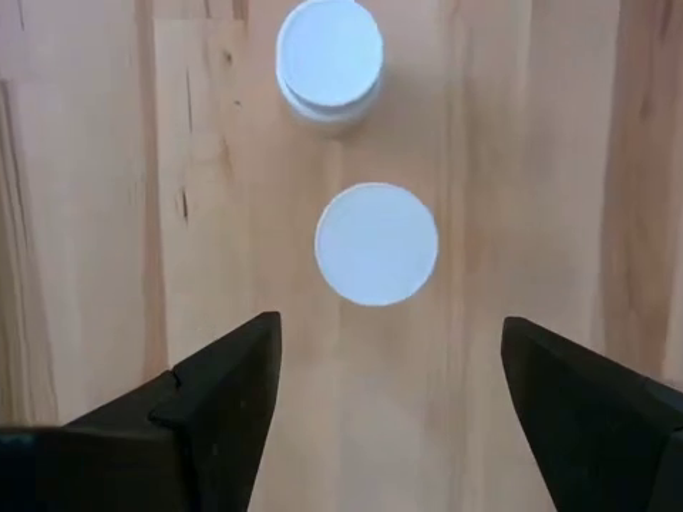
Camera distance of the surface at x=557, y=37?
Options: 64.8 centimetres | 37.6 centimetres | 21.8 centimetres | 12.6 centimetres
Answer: 21.8 centimetres
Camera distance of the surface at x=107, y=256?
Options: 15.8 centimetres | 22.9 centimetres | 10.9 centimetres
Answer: 22.9 centimetres
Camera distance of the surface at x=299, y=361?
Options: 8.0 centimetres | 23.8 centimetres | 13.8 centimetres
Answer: 23.8 centimetres
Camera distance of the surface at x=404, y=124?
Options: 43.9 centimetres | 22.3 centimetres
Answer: 22.3 centimetres
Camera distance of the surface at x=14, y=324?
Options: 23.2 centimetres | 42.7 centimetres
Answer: 23.2 centimetres
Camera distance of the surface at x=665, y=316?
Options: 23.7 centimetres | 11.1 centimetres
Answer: 23.7 centimetres
